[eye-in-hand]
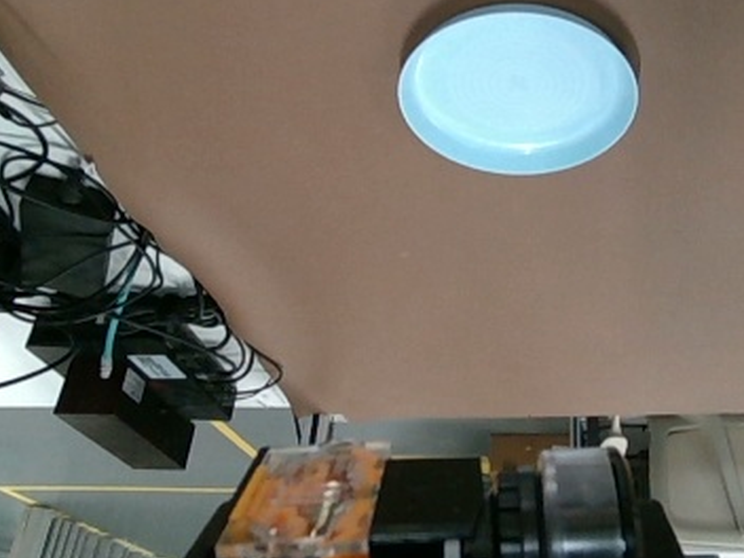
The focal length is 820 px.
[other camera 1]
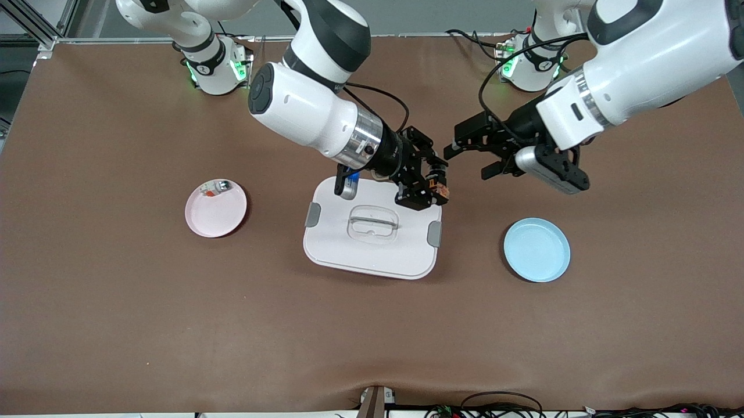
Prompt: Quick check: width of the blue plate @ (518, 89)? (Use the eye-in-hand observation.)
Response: It measures about 7.3 inches.

